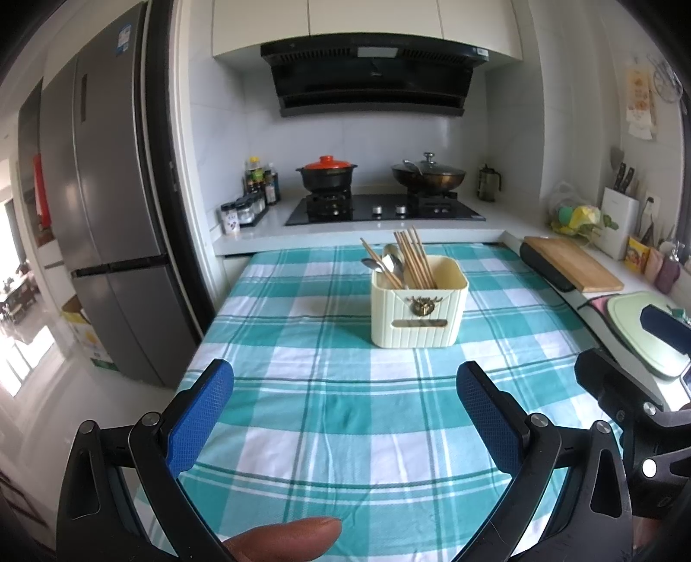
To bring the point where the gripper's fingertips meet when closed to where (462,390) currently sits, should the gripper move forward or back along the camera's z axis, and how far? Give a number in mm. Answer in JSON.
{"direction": "back", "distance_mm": 31}

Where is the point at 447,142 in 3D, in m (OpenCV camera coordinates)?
(0.542, -0.753, 1.171)

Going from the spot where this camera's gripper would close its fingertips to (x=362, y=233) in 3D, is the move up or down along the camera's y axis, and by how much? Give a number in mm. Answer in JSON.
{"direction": "up", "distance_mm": 204}

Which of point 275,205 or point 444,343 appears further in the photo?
point 275,205

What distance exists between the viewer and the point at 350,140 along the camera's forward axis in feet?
3.90

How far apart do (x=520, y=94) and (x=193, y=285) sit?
1567 millimetres

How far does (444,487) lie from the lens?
24.3 cm

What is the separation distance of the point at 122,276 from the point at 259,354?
882 mm

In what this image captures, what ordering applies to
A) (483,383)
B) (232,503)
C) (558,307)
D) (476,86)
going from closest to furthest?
(483,383), (232,503), (558,307), (476,86)

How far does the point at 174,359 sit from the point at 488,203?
1711mm

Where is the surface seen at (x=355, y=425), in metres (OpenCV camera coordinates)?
(0.017, 0.196, 0.341)

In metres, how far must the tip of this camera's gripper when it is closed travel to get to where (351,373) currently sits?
0.32

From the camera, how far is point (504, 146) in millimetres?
1000

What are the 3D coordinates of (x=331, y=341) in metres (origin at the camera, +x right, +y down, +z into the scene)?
(-0.022, 0.104, 0.496)

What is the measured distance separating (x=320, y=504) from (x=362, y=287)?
491mm

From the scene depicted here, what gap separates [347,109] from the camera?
3.434ft

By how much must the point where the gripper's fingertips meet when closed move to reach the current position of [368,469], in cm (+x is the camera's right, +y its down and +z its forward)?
(3.2, 19.7, 15.0)

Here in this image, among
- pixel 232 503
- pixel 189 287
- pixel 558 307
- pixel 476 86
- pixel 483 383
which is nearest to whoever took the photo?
pixel 483 383

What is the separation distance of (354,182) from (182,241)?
882 millimetres

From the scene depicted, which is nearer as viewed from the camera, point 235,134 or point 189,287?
point 189,287

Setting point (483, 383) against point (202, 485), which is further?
point (202, 485)

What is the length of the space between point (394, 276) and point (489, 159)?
117.0 cm

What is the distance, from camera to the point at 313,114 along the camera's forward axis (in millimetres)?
1119

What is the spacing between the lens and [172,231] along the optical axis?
74.8cm

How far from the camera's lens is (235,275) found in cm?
92.3

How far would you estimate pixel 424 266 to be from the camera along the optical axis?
1.628 feet

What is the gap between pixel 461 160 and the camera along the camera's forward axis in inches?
47.75
